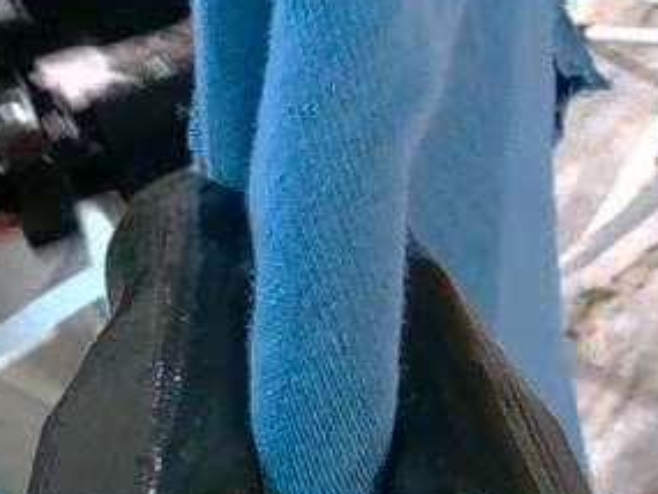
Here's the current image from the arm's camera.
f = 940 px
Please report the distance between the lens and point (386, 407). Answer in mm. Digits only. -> 64
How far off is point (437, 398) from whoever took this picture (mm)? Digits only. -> 66
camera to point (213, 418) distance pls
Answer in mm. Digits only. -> 61
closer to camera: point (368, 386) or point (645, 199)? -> point (368, 386)
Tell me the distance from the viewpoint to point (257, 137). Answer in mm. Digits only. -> 65
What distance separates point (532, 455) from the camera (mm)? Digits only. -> 64
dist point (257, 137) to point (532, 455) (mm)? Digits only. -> 28
